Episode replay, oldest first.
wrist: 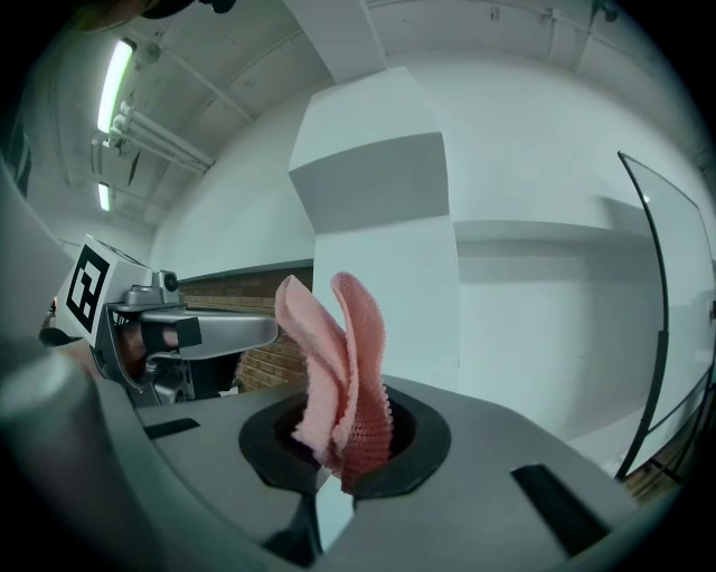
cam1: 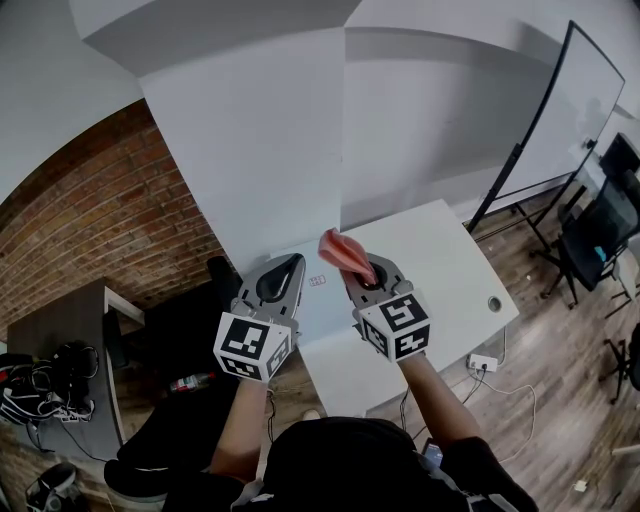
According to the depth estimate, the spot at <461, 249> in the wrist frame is 0.544 metres from the camera.
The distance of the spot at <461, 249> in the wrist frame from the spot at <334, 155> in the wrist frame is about 0.509 metres.
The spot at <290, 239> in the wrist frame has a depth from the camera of 0.645 metres.
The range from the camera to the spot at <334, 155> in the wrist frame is 0.362 metres.
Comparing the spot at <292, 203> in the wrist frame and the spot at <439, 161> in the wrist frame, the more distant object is the spot at <292, 203> in the wrist frame.
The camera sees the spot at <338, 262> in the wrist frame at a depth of 0.492 metres.
